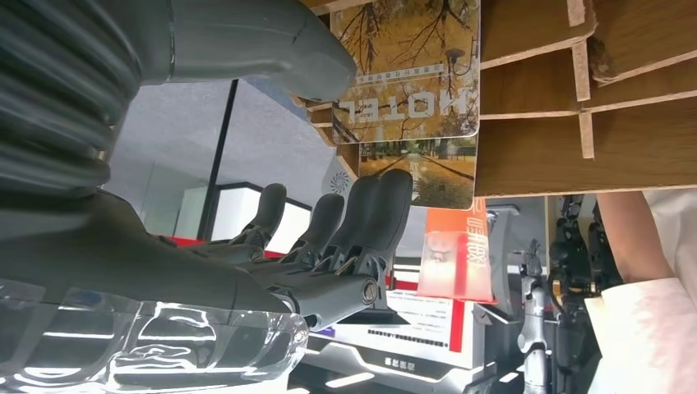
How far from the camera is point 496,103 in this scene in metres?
0.124

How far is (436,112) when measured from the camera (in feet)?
0.387

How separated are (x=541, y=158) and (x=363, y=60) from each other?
8.2 centimetres

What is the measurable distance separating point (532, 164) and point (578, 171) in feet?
0.054

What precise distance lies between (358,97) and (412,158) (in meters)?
0.040

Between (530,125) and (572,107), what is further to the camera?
(530,125)

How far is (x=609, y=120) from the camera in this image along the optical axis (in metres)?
0.132

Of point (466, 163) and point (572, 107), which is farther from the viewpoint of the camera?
point (466, 163)

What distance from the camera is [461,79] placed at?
114mm

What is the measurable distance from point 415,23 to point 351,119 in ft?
0.128

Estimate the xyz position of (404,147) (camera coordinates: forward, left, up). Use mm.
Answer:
(156, -25, 24)

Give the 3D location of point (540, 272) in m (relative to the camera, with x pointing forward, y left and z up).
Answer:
(1.780, -0.975, -0.361)

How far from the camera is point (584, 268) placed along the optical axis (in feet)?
5.772

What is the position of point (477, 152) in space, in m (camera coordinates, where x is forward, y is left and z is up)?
(0.155, -0.057, 0.022)

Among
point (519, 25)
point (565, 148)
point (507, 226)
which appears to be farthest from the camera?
point (507, 226)

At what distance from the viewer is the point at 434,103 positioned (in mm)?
118

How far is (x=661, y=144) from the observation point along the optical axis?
12.4cm

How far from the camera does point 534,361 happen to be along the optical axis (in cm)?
165.8

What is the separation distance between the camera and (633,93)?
0.354 ft

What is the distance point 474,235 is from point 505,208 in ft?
10.521

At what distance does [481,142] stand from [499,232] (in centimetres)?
345.0

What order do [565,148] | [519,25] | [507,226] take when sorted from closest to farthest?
1. [519,25]
2. [565,148]
3. [507,226]

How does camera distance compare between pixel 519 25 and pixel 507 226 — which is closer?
pixel 519 25
